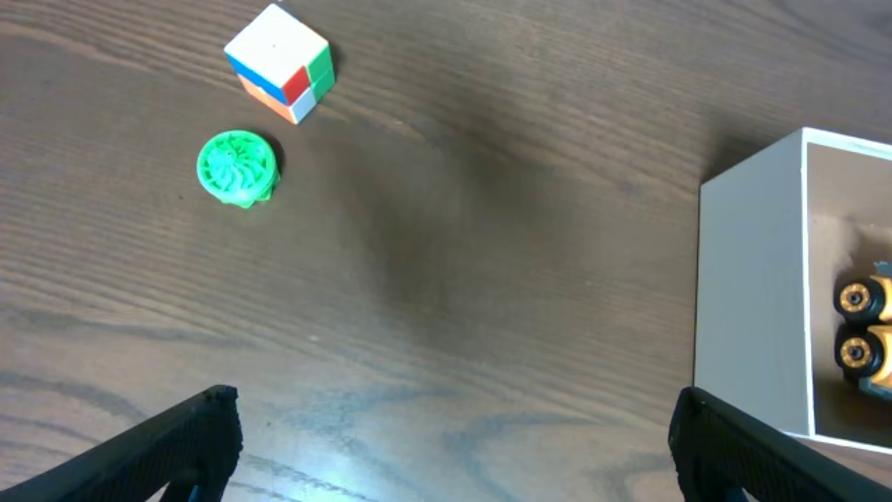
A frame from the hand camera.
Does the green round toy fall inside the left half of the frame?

Yes

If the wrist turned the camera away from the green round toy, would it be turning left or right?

Right

